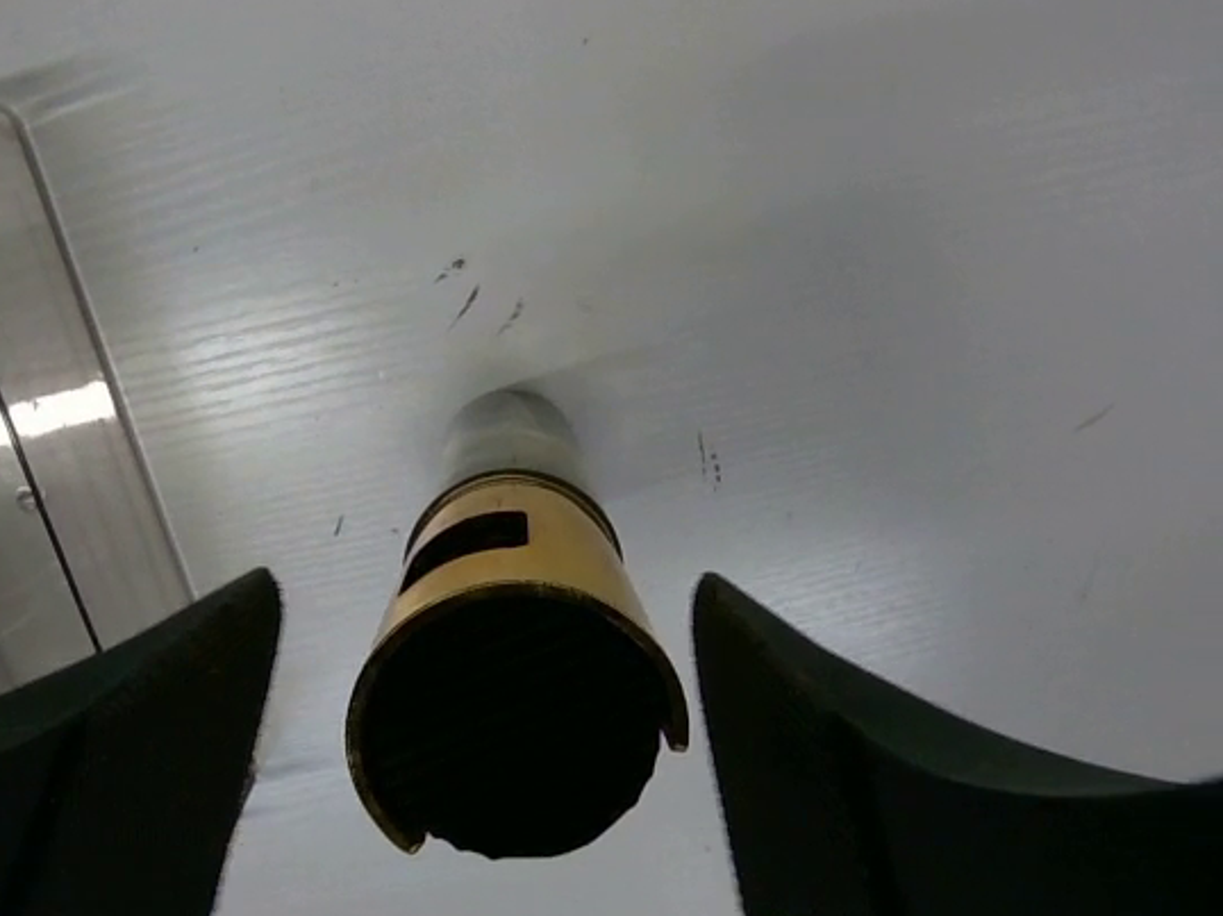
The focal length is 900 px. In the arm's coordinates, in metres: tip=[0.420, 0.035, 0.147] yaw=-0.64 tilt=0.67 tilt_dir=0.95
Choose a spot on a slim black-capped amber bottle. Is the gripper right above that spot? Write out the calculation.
Slim black-capped amber bottle: pixel (510, 698)
Where the gripper would land: (483, 589)
Offset right in the picture: about 0.006 m
Offset up in the picture: about -0.001 m
Picture right, in the arm's axes = (cos(yaw), sin(yaw)) = (cos(-0.64), sin(-0.64)) = (0.802, -0.597)
Picture up, in the arm's axes = (-sin(yaw), cos(yaw)) = (0.597, 0.802)
Move = offset right * picture right + offset up * picture up = 0.006 * (0.802, -0.597) + (-0.001) * (0.597, 0.802) = (0.004, -0.004) m
Goal = tip + move = (0.420, 0.035) + (0.004, -0.004) = (0.424, 0.031) m
Length of the move = sqrt(0.004^2 + (-0.004)^2) = 0.006 m
Lined up (within 0.02 m)? 0.006 < 0.02, so yes
